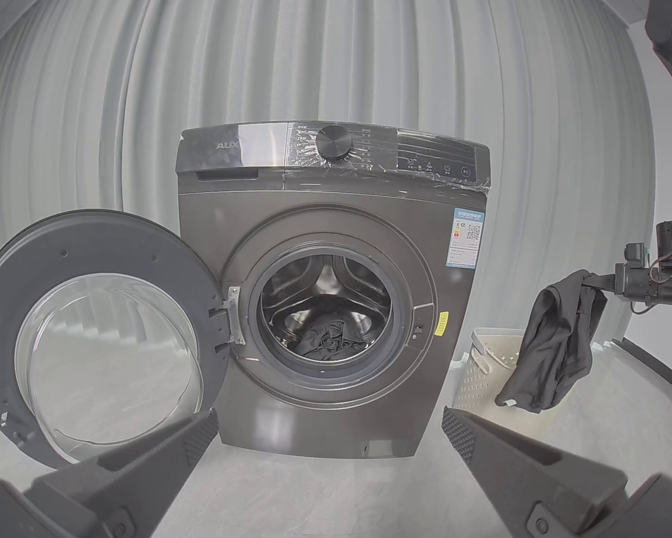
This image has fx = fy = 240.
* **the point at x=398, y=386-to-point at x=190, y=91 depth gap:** 10 in
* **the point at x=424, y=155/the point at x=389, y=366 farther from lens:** the point at x=389, y=366
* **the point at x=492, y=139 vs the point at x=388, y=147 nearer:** the point at x=388, y=147
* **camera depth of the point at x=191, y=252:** 15 in
